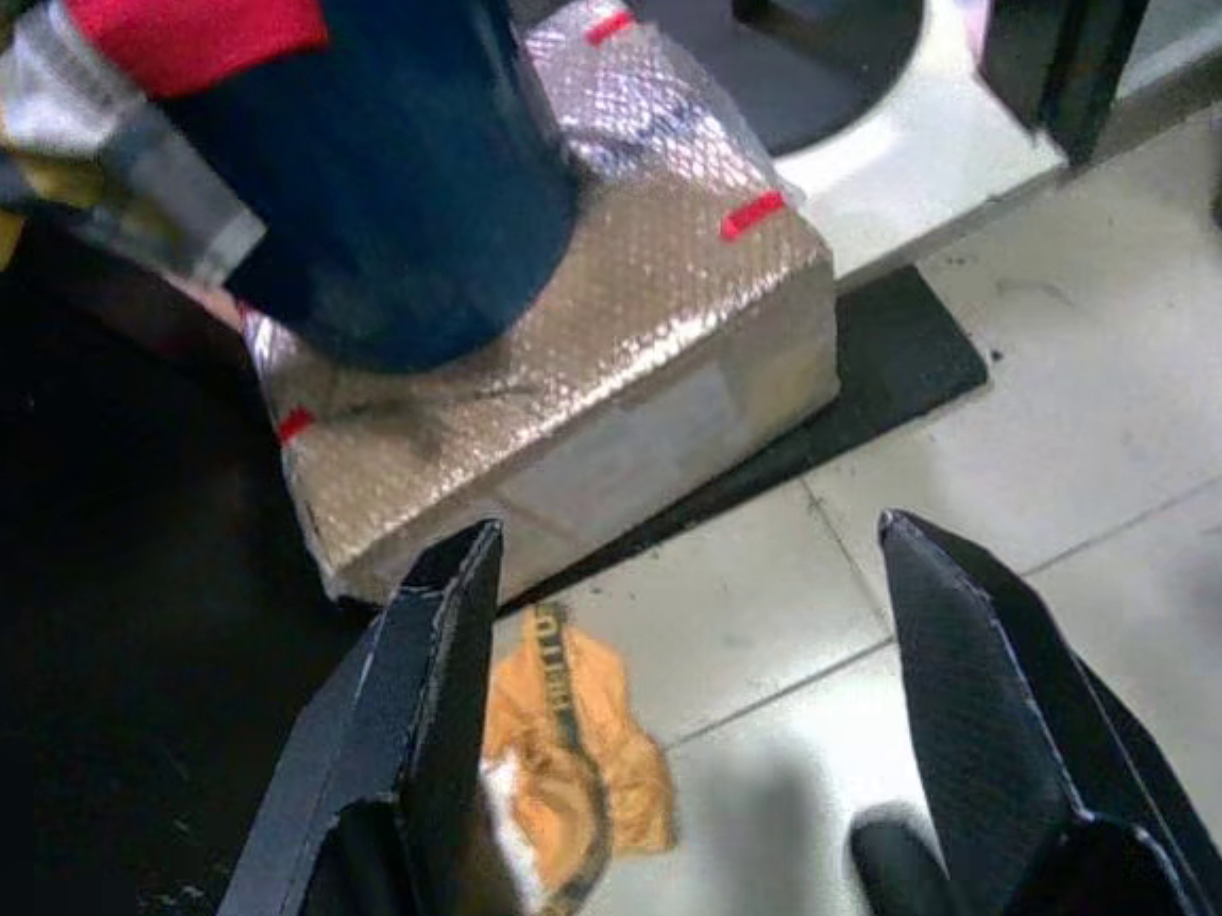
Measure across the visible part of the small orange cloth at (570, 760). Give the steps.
Physical size ≈ 12.5 cm
Edge pixels: (508, 784), (645, 733)
Size in pixels = √((645 − 508)² + (784 − 733)²) = 146 px
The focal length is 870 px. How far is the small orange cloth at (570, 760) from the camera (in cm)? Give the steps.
Depth = focal length × physical size ÷ size in pixels = 870 × 12.5 ÷ 146 = 74.5 cm
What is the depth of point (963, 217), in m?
0.805
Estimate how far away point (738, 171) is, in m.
0.609
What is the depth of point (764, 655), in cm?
74.3
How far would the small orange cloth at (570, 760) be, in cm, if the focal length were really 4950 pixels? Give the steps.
Depth = focal length × physical size ÷ size in pixels = 4950 × 12.5 ÷ 146 = 423.8 cm
